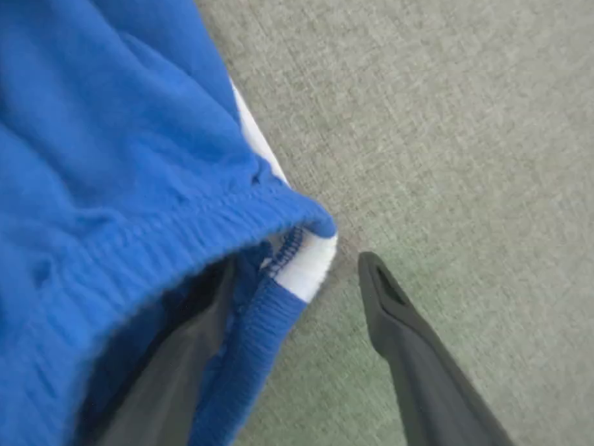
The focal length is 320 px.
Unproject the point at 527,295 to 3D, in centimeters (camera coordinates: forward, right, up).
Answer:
(14.8, 11.0, -3.5)

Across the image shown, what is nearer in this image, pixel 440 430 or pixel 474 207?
pixel 440 430

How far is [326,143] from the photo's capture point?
121 millimetres

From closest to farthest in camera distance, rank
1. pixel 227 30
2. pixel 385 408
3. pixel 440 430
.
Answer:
pixel 440 430 < pixel 227 30 < pixel 385 408

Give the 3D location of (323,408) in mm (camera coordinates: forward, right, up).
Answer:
(127, 11, -74)

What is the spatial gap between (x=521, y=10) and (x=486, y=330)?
5.82 inches

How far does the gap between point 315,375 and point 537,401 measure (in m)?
0.120

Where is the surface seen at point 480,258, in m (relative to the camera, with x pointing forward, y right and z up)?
(0.142, 0.083, -0.016)

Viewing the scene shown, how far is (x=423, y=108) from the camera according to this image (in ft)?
0.431

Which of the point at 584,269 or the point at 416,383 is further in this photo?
the point at 584,269

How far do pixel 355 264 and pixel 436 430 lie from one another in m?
0.072

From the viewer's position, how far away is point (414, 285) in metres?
0.135

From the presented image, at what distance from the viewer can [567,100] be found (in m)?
0.145

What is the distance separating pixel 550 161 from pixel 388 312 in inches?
5.04

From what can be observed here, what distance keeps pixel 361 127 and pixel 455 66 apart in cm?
5.2

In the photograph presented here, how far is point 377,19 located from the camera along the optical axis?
0.124 metres

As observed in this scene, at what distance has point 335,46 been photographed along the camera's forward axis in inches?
4.73

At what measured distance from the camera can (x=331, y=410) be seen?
128 millimetres

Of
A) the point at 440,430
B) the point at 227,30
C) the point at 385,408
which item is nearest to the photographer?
the point at 440,430

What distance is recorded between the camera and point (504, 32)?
137mm

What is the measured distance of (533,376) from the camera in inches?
6.01

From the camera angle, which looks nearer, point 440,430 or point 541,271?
point 440,430

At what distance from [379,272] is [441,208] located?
0.201ft
